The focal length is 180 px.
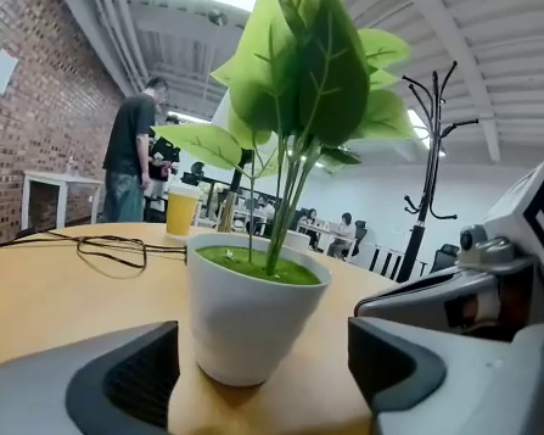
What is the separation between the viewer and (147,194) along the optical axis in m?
1.921

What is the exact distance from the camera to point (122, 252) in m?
0.270

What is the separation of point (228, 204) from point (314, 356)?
263 millimetres

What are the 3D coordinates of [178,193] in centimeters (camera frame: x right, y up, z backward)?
(-21.6, 5.9, -40.0)

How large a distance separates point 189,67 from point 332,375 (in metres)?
4.001

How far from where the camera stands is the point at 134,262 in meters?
0.252

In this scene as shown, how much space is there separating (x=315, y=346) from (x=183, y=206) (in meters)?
0.386

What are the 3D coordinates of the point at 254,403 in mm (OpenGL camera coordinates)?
(-12, -134, -95)

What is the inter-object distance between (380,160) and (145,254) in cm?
508.7

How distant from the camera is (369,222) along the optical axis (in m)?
4.188

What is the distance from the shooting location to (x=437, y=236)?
277.4cm

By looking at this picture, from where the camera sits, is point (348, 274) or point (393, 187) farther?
point (393, 187)

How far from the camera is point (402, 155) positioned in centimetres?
340.7

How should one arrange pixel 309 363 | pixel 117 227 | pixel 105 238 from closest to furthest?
pixel 309 363 → pixel 105 238 → pixel 117 227

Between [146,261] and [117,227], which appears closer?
[146,261]

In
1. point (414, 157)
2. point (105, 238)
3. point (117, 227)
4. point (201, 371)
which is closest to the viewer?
point (201, 371)

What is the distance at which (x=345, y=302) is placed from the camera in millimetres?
320

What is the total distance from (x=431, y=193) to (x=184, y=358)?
900mm

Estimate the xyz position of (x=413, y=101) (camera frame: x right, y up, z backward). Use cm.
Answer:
(211.7, 179.3, -217.2)

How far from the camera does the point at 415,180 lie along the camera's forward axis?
10.975 ft

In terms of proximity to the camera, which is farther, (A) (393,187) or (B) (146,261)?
(A) (393,187)

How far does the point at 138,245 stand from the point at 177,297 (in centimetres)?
20.1

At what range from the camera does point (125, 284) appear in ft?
0.630
